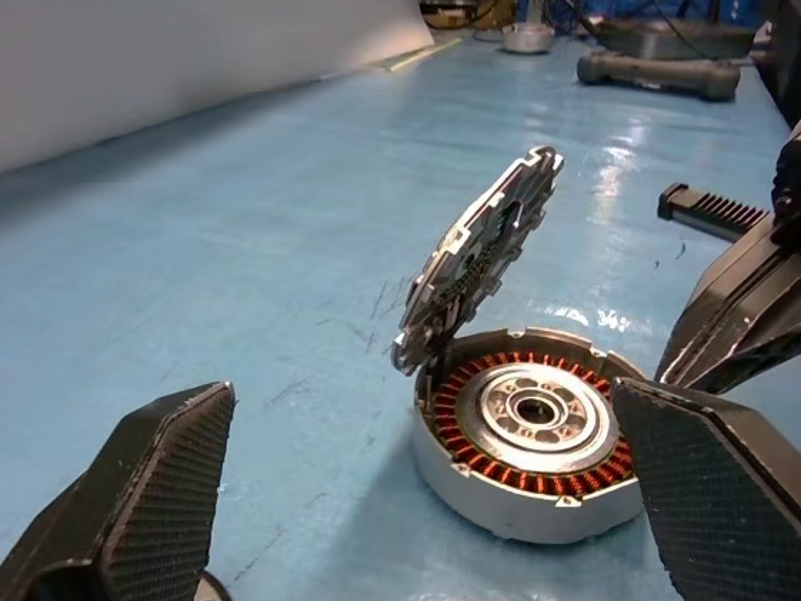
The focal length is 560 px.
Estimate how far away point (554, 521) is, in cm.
18.2
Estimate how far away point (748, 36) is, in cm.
84.1
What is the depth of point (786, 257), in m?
0.149
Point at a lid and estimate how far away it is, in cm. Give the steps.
Position in the image: (480, 246)
Opposite edges: (399, 368), (547, 147)
Size in pixels = sqrt((547 - 399)^2 + (368 - 147)^2) = 266 px
Real size: about 8.8 cm
Depth = focal length * real size / size in pixels = 560 * 8.8 / 266 = 18.5 cm
